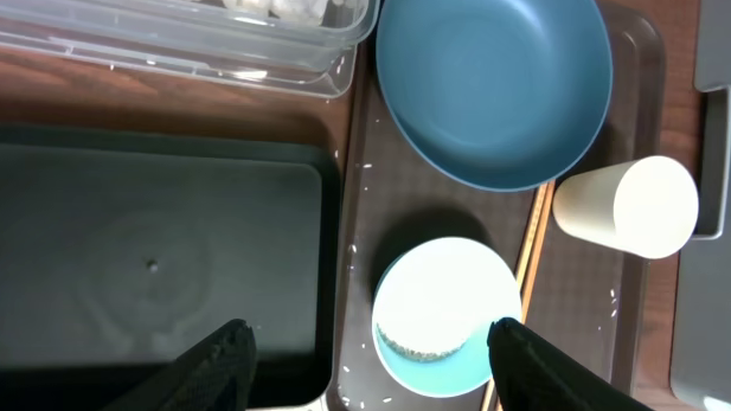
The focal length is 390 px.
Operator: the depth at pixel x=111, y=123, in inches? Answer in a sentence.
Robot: From the lens, pixel x=111, y=123 is about 11.1 in away.
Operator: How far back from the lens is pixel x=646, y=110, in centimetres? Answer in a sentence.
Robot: The camera sees pixel x=646, y=110 at a depth of 37.4 cm.
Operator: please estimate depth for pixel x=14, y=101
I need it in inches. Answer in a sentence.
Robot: The distance between the lens and pixel x=14, y=101 is 10.6 in.
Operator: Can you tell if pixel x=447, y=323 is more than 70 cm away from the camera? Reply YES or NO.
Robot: NO
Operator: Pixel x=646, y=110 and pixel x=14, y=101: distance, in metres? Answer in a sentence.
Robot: A string stretched from pixel x=646, y=110 to pixel x=14, y=101 would measure 0.535 m.
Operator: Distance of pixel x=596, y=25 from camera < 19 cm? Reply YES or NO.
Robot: NO
